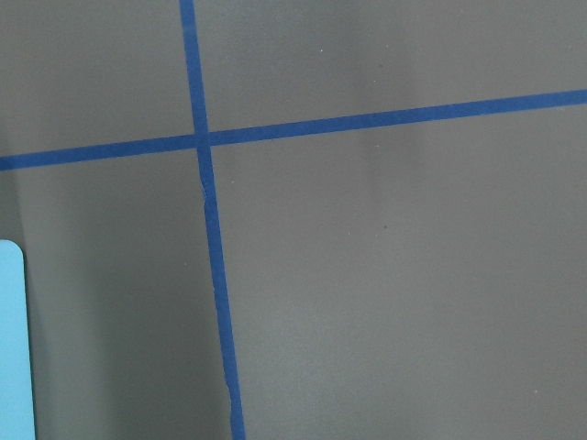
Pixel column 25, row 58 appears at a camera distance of 12.2 inches.
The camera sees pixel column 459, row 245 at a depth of 12.6 inches.
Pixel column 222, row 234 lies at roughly 12.5 inches from the camera.
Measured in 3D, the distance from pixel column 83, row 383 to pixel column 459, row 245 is 12.0 inches.
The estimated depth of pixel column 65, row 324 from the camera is 12.6 inches.
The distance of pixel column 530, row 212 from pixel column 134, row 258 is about 11.8 inches.
